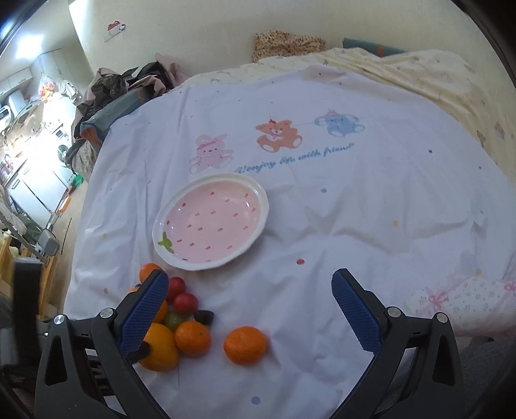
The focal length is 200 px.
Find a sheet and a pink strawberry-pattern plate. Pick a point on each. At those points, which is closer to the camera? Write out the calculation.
Sheet: pixel (379, 187), depth: about 28.4 cm
Pink strawberry-pattern plate: pixel (213, 219), depth: about 33.9 cm
Depths: 28.4 < 33.9
Closer: sheet
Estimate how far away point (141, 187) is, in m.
0.42
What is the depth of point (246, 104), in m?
0.59
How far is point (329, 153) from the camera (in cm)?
36.4
